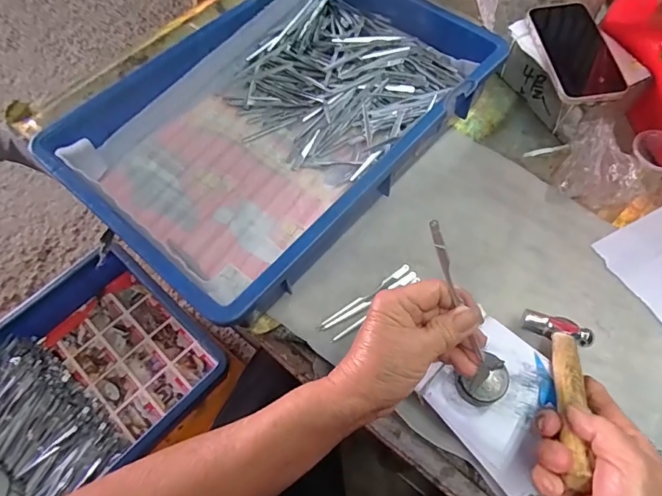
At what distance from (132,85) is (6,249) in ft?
2.68

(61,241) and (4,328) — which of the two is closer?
(4,328)

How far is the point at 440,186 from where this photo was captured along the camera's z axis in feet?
1.59

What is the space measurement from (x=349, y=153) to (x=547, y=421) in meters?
0.33

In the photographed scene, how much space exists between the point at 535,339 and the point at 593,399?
0.09 meters

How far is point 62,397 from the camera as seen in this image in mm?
629

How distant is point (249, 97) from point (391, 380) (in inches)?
15.29

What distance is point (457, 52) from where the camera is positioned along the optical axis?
51.6 centimetres

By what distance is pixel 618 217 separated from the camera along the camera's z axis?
0.45 meters

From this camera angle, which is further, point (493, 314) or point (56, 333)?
point (56, 333)

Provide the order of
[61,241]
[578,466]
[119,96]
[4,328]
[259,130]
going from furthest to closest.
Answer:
[61,241] → [4,328] → [259,130] → [119,96] → [578,466]

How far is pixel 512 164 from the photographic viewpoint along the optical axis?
495mm

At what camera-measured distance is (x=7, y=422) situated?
61.7 centimetres

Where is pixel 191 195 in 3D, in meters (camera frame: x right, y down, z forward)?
(-0.147, -0.057, 0.503)

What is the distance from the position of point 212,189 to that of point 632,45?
482mm

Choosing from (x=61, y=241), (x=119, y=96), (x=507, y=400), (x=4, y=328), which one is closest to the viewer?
(x=507, y=400)

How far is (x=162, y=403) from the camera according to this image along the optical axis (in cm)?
66.9

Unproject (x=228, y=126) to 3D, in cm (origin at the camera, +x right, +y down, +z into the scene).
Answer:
(-11.6, -14.1, 53.8)

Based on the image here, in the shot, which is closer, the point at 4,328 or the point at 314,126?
the point at 314,126

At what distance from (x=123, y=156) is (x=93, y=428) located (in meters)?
0.36

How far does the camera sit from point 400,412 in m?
0.38

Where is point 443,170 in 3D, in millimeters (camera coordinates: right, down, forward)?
(127, -86, 493)

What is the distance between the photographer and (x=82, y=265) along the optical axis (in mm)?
698
